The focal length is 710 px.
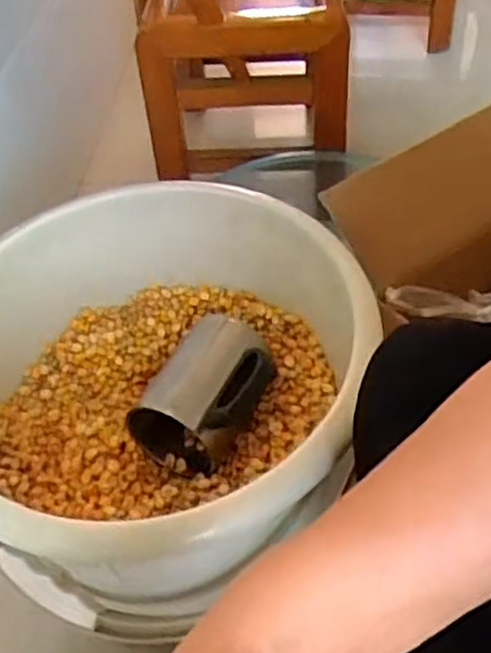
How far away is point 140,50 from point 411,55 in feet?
3.161

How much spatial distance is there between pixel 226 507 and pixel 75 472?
0.184 meters

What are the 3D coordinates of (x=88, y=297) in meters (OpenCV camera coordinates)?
(-0.155, -0.030, 0.694)

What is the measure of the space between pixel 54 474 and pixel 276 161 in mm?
571

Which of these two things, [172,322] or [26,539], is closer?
[26,539]

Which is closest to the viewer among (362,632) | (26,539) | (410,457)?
(362,632)

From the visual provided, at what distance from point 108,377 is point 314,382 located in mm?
200

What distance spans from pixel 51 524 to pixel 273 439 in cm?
21.0

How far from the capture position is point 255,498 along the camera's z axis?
451 millimetres

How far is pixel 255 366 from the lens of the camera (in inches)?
22.80

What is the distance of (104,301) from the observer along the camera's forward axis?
2.317 ft

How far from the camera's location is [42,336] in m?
0.682

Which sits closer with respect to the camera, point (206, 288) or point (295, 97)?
point (206, 288)

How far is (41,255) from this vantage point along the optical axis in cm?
62.9

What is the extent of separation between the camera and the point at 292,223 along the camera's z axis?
0.601 meters

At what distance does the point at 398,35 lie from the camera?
1.567 metres

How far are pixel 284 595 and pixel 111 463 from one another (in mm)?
340

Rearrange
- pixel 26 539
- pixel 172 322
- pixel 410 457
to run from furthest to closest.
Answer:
pixel 172 322
pixel 26 539
pixel 410 457

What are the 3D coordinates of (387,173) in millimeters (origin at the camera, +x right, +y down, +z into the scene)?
(125, -136, 626)

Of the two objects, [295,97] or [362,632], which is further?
[295,97]

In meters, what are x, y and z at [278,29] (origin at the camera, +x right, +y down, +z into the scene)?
(0.042, -0.375, 0.866)

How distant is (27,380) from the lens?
0.663 metres

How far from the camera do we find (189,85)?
921mm
